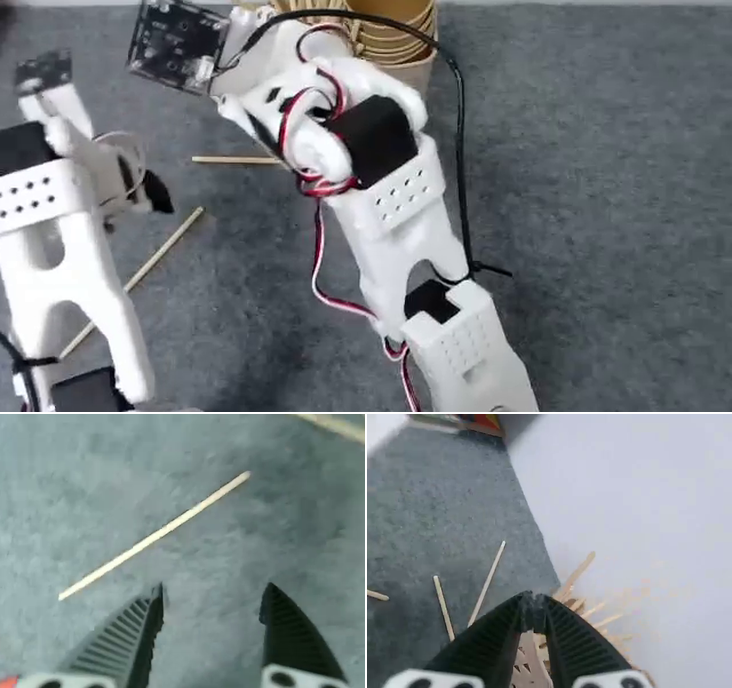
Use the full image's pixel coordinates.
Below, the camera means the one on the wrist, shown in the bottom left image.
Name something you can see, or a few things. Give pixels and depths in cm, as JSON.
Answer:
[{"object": "slanted chopstick", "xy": [154, 537], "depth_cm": 23.2}]

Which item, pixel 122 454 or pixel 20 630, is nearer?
pixel 122 454

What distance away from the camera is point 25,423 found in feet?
0.687

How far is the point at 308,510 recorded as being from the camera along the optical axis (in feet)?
0.751

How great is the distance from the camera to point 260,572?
0.241 m

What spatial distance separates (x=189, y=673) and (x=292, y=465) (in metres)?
0.209

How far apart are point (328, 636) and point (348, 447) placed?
0.168 meters

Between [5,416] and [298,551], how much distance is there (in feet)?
0.857

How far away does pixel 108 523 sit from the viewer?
0.750 ft

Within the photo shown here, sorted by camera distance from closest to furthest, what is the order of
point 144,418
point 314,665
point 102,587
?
point 314,665 → point 144,418 → point 102,587

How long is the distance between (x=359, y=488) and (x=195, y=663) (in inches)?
8.31

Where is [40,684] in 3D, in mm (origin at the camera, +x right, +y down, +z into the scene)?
(-36, 34, 69)

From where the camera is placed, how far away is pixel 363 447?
8.59 inches

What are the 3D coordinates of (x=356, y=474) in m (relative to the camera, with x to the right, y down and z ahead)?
(0.141, -0.062, 0.223)

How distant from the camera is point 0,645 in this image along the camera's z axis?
25.5 centimetres

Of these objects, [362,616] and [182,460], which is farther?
[362,616]

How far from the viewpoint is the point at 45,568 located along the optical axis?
23.7cm

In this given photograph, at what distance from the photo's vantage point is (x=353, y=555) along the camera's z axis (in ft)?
0.785
